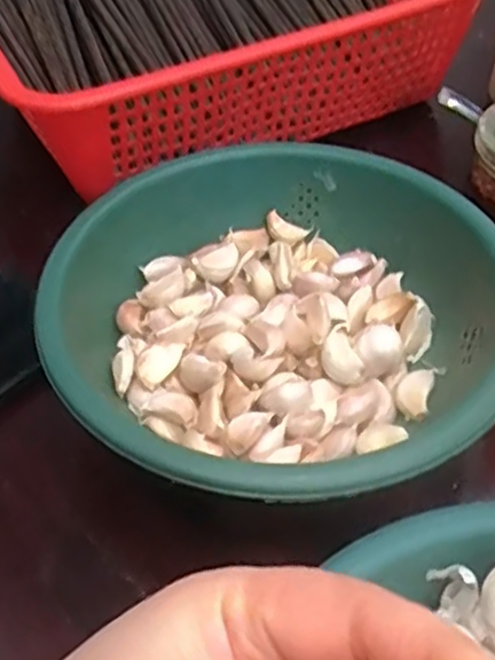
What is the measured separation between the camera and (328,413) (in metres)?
0.371

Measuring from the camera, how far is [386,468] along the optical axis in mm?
292

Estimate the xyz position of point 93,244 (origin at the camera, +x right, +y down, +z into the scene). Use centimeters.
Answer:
(-8.3, -4.6, 39.8)

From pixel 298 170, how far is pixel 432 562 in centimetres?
23.9

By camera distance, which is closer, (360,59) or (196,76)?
(196,76)

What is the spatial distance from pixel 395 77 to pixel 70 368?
342 millimetres

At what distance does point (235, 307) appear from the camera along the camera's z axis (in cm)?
41.3

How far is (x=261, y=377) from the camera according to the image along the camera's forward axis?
1.250ft

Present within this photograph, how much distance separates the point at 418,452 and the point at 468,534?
0.117 ft

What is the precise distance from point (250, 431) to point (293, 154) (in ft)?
0.545

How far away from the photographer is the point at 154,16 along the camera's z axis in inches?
21.64

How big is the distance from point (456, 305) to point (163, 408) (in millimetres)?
161

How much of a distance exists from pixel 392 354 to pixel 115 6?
344 millimetres

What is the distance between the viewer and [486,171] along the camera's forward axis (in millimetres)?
426

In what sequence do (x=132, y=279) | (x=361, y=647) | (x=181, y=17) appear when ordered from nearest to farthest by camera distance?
(x=361, y=647) < (x=132, y=279) < (x=181, y=17)

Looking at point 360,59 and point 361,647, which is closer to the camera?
point 361,647

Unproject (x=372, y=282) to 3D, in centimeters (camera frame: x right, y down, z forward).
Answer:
(7.2, -2.7, 42.9)

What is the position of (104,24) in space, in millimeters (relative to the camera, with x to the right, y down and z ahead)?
(-105, -224, 529)

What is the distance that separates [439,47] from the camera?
0.530 meters

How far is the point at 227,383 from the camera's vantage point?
1.250ft

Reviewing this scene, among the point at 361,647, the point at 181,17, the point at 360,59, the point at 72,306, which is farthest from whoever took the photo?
the point at 181,17

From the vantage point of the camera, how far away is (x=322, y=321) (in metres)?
0.388

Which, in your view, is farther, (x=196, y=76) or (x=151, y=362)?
(x=196, y=76)
